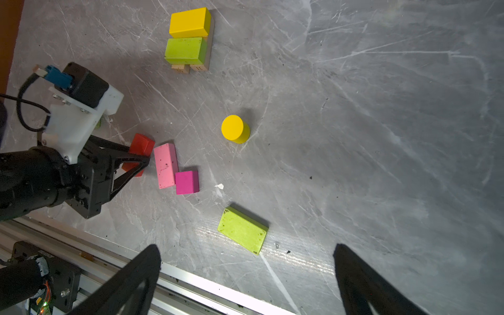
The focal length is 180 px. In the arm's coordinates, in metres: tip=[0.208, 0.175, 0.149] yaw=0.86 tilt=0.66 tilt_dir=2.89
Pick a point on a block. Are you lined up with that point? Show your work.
Block: pixel (142, 144)
Going straight down, the gripper lands at: (280, 207)
Offset right in the image ~ -0.213 m
Offset up in the image ~ 0.085 m
Image right, in the arm's axes = (cos(yaw), sin(yaw)) = (cos(0.86), sin(0.86)) = (0.652, 0.758)
Image up, in the arm's axes = (-sin(yaw), cos(yaw)) = (-0.758, 0.652)
Move = offset right * image right + offset up * image up = -0.213 * (0.652, 0.758) + 0.085 * (-0.758, 0.652) = (-0.203, -0.106) m
Goal = tip + move = (0.208, 0.175) + (-0.203, -0.106) = (0.005, 0.069) m
Length of the move = sqrt((-0.203)**2 + (-0.106)**2) = 0.229 m
Lined up (within 0.02 m)? 0.229 >= 0.02, so no
